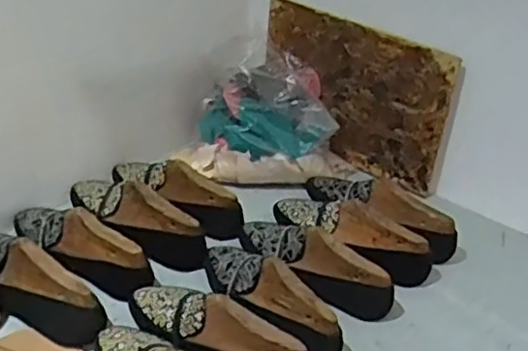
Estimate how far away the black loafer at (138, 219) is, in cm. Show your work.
Edge pixels: (78, 182), (202, 268)
Actual size ≈ 21.7 cm
Apparent size = √((202 - 78)² + (268 - 182)²) = 151 px
Focal length ≈ 640 px
Depth = focal length · actual size / apparent size = 640 · 21.7 / 151 = 92.0 cm
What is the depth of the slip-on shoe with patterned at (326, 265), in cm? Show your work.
Edge pixels: (248, 222), (389, 311)
Actual size ≈ 22.9 cm
Apparent size = √((389 - 248)² + (311 - 222)²) = 167 px
Depth = focal length · actual size / apparent size = 640 · 22.9 / 167 = 87.8 cm
